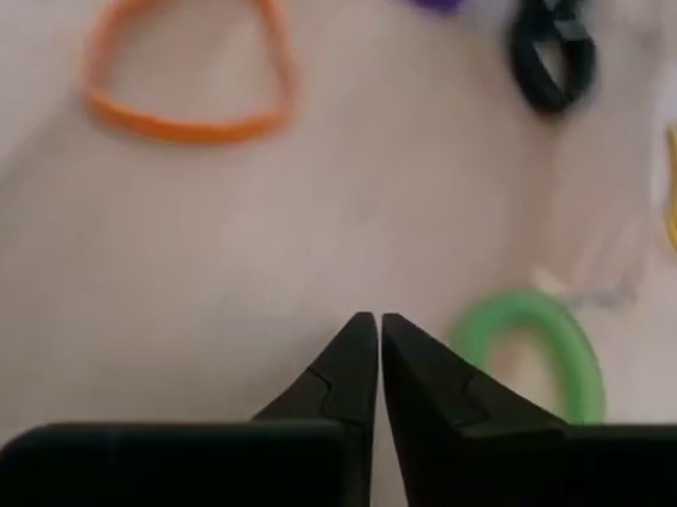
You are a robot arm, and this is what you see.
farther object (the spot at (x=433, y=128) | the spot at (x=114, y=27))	the spot at (x=433, y=128)
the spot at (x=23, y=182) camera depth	99 mm
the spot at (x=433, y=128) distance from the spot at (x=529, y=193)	41 mm
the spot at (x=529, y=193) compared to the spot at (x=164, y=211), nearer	the spot at (x=164, y=211)
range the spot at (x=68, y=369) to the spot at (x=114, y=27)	87 mm
